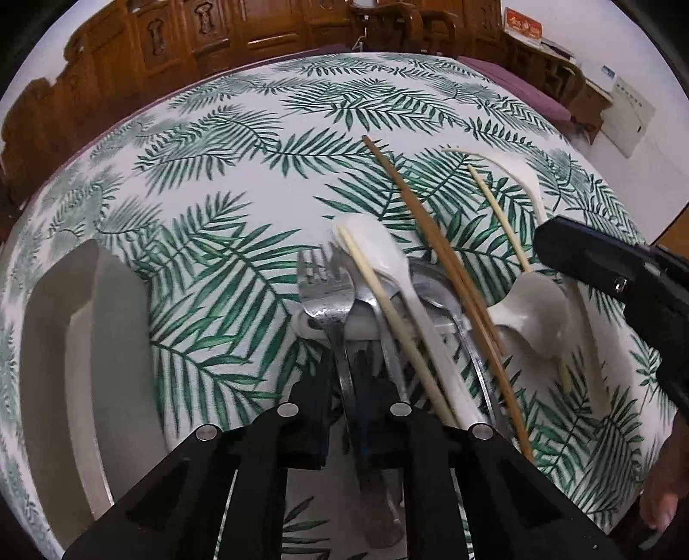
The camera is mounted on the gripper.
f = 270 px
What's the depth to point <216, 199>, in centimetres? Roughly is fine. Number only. 19
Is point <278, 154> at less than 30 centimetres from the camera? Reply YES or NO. YES
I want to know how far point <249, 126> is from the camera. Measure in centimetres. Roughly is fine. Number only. 24
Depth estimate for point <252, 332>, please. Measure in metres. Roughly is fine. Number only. 0.14
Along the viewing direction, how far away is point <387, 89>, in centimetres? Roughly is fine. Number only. 28
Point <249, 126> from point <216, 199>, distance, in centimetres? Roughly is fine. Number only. 12
